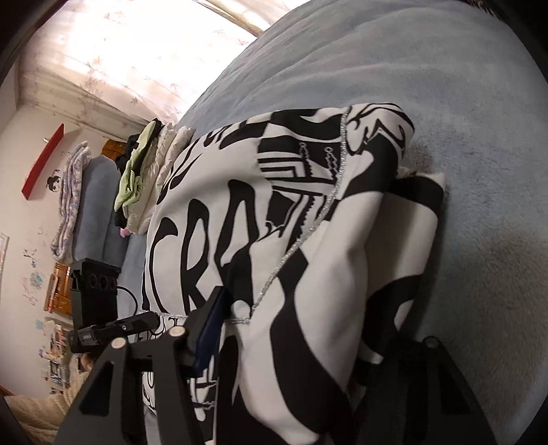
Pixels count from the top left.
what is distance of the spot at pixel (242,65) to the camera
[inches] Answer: The camera is 20in from the spot at pixel (242,65).
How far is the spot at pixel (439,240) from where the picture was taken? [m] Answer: The spot at pixel (439,240) sits about 0.07m away.
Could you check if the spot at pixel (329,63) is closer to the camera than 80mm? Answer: No.
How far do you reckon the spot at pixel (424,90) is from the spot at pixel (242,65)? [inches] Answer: They're about 26in apart.
